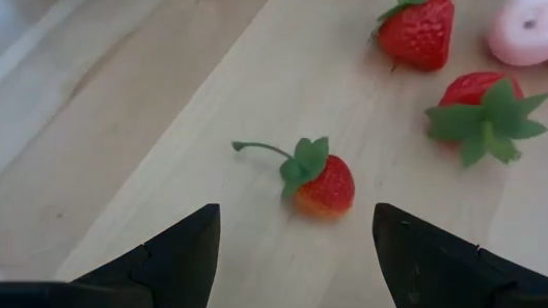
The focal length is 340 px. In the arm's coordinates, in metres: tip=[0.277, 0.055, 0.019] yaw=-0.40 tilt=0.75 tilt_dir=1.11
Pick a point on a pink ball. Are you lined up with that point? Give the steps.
Pink ball: pixel (536, 29)
Where the gripper would land if it went straight down: (279, 236)
Gap right in the picture ≈ 0.112 m
Gap up in the picture ≈ 0.085 m
Picture right, in the arm's axes = (cos(yaw), sin(yaw)) = (cos(-0.40), sin(-0.40)) = (0.921, -0.389)
Picture up, in the arm's axes = (-sin(yaw), cos(yaw)) = (0.389, 0.921)
Move = gap right × picture right + gap up × picture up = 0.112 × (0.921, -0.389) + 0.085 × (0.389, 0.921) = (0.136, 0.035) m
Goal = tip + move = (0.277, 0.055) + (0.136, 0.035) = (0.413, 0.090) m
Length of the move = √(0.136² + 0.035²) = 0.140 m
Lined up (within 0.02 m)? 0.140 ≥ 0.02, so no
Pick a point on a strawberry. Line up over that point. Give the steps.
Strawberry: pixel (316, 174)
Where the gripper would land if it went straight down: (279, 236)
Gap right in the picture ≈ 0.012 m
Gap up in the picture ≈ 0.020 m
Picture right, in the arm's axes = (cos(yaw), sin(yaw)) = (cos(-0.40), sin(-0.40)) = (0.921, -0.389)
Picture up, in the arm's axes = (-sin(yaw), cos(yaw)) = (0.389, 0.921)
Move = gap right × picture right + gap up × picture up = 0.012 × (0.921, -0.389) + 0.020 × (0.389, 0.921) = (0.019, 0.014) m
Goal = tip + move = (0.277, 0.055) + (0.019, 0.014) = (0.296, 0.069) m
Length of the move = √(0.019² + 0.014²) = 0.024 m
Lined up to begin with (within 0.02 m)? 0.024 ≥ 0.02, so no
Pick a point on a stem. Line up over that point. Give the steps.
Stem: pixel (238, 144)
Where the gripper would land if it went straight down: (279, 236)
Gap right in the picture ≈ -0.018 m
Gap up in the picture ≈ 0.039 m
Picture right, in the arm's axes = (cos(yaw), sin(yaw)) = (cos(-0.40), sin(-0.40)) = (0.921, -0.389)
Picture up, in the arm's axes = (-sin(yaw), cos(yaw)) = (0.389, 0.921)
Move = gap right × picture right + gap up × picture up = -0.018 × (0.921, -0.389) + 0.039 × (0.389, 0.921) = (-0.001, 0.043) m
Goal = tip + move = (0.277, 0.055) + (-0.001, 0.043) = (0.276, 0.098) m
Length of the move = √((-0.001)² + 0.043²) = 0.043 m
Lined up to begin with (within 0.02 m)? 0.043 ≥ 0.02, so no
